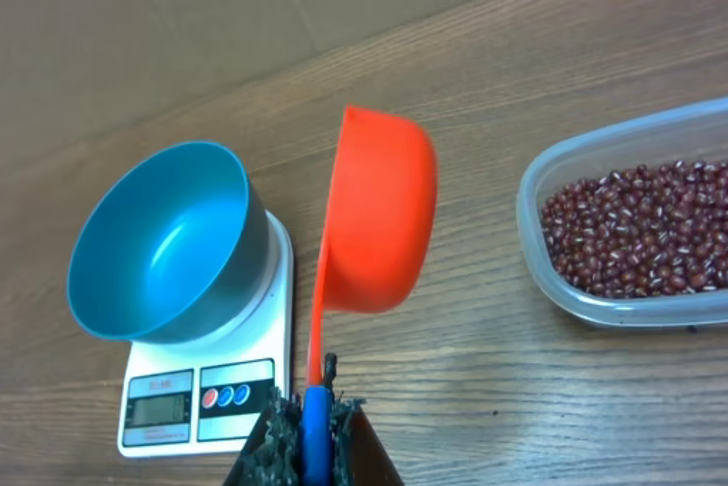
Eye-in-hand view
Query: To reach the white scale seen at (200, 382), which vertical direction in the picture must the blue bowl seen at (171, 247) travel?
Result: Down
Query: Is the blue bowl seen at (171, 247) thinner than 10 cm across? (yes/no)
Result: No
